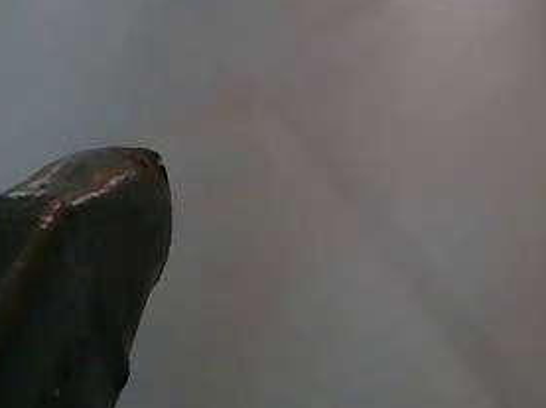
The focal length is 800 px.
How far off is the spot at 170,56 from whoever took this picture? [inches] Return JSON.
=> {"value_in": 6.2}
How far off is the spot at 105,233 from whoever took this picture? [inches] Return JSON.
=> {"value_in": 3.2}
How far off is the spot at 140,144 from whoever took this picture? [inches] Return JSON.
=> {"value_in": 5.6}
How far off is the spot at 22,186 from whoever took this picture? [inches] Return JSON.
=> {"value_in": 3.4}
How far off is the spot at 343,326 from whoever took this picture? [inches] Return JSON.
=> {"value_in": 4.4}
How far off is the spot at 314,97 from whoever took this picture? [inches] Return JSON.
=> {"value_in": 5.7}
